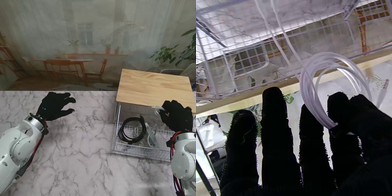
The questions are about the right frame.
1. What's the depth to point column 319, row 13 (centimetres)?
approx. 40.1 cm
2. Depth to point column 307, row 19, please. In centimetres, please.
approx. 41.8 cm
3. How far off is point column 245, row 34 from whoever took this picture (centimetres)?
approx. 41.3 cm
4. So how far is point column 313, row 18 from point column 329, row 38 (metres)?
approx. 0.244 m
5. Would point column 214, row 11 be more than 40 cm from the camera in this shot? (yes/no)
no
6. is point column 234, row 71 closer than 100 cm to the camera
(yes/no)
yes
